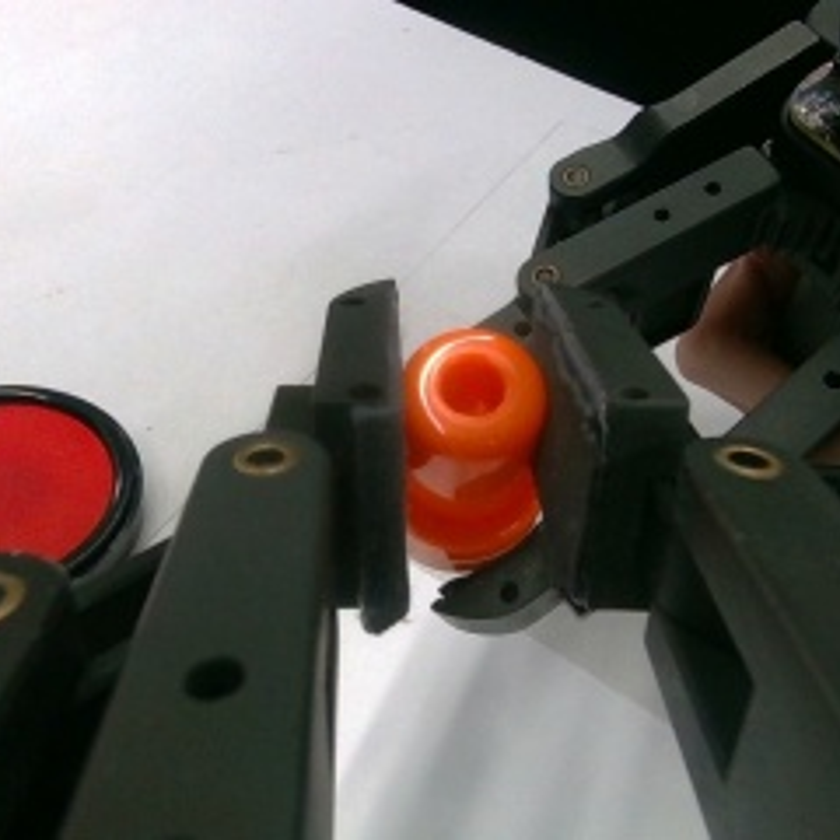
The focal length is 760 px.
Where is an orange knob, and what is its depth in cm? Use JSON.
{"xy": [470, 376], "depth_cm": 10.4}
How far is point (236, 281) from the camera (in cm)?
27.3
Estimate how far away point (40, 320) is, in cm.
24.1
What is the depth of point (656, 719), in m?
0.196
